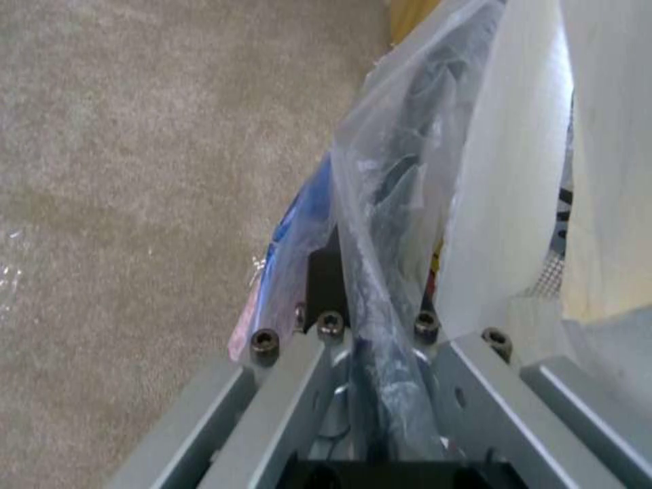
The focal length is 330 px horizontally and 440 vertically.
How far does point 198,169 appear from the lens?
21.07 inches

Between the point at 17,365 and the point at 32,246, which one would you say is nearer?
the point at 17,365

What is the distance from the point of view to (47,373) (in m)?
0.374

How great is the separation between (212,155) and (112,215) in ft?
0.538

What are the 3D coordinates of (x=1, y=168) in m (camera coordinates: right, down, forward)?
(-0.432, -0.076, 0.437)

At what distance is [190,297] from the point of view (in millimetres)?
457

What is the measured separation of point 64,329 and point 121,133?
0.239m

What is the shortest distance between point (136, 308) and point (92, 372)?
0.072 m

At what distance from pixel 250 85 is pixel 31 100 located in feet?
1.107

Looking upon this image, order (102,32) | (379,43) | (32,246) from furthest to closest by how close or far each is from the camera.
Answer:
(379,43) > (102,32) > (32,246)

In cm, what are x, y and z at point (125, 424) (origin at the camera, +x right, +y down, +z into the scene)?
(-23.2, 15.7, 38.0)

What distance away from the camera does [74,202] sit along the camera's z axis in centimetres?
45.2

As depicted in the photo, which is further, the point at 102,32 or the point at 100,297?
the point at 102,32

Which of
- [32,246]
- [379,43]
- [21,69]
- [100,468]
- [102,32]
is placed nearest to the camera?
[100,468]

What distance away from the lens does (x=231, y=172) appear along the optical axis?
0.553 meters

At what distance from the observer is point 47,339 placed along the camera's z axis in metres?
0.385

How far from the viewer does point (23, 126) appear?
46.7 centimetres

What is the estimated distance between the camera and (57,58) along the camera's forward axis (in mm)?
524

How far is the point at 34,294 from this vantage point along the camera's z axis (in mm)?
397

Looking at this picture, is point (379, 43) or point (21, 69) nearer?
point (21, 69)

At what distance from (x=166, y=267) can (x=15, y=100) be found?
29.2 cm

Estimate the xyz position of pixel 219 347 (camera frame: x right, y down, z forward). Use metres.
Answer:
(-0.143, 0.104, 0.446)
